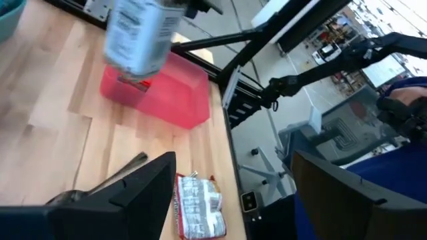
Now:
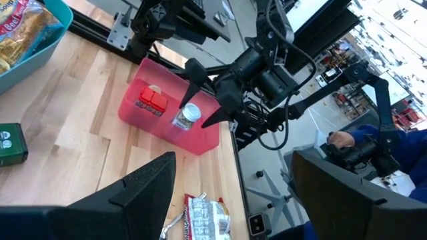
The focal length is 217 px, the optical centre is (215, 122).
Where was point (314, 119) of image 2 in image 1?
[309, 96]
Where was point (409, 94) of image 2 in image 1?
[404, 69]
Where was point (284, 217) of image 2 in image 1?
[278, 192]
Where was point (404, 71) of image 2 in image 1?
hidden
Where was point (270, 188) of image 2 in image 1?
[265, 165]
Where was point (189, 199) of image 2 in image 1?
[179, 177]
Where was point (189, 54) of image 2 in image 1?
[181, 30]
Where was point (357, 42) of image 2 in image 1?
[355, 16]
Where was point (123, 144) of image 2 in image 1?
[106, 122]
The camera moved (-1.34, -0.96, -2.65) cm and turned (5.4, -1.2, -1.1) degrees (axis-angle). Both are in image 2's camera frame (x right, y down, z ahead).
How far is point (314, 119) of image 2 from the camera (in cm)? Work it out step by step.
Match in image 1: (309, 96)
Lens distortion: small
Without the rotation = (309, 96) rotated by (-5.4, 1.2, 1.1) degrees = (314, 118)
Shift in y = 118 - 119 = -1 px, too small to triangulate
Depth by eye ~ 455.3 cm
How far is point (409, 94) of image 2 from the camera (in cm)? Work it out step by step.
Match in image 1: (404, 69)
Lens distortion: small
Without the rotation = (404, 69) rotated by (-5.4, 1.2, 1.1) degrees = (409, 93)
Shift in y = 93 - 94 = -1 px, too small to triangulate
Depth by eye ~ 418.3 cm
